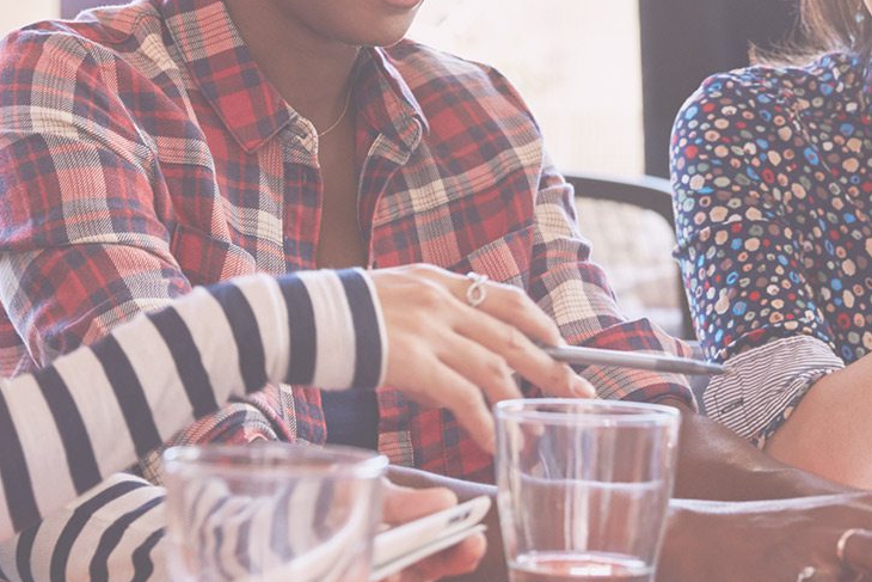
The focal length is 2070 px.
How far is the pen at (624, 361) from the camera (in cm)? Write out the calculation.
Edge pixels: (546, 353), (726, 368)
Physical size across the view ≈ 8.1 cm
Size in pixels = sqrt((726 - 546)^2 + (368 - 353)^2) = 181 px
Depth = focal length * physical size / size in pixels = 2070 * 8.1 / 181 = 92.6 cm
